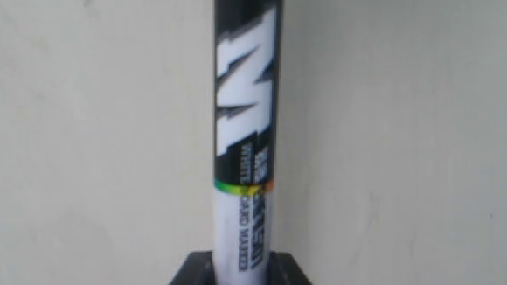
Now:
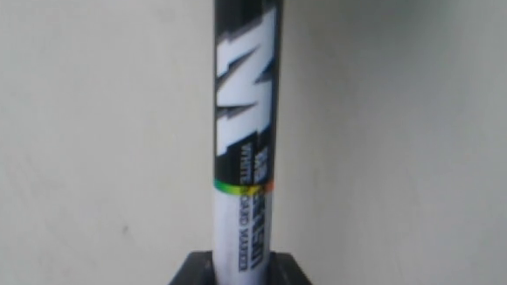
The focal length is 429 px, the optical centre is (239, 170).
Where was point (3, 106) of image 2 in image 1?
out of view
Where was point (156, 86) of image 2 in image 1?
out of view
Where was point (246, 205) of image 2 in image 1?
moved
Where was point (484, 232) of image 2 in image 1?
out of view
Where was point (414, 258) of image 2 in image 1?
[449, 43]
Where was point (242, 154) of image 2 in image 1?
moved
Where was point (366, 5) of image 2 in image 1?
out of view
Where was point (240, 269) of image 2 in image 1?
moved
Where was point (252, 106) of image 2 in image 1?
moved
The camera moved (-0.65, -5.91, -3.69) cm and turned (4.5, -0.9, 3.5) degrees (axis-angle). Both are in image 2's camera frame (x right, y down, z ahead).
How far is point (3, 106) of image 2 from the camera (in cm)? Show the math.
In image 1: out of view, so can't triangulate
Depth ≈ 14.8 cm
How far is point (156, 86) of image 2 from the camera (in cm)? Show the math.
In image 1: out of view, so can't triangulate
Depth ≈ 14.1 cm
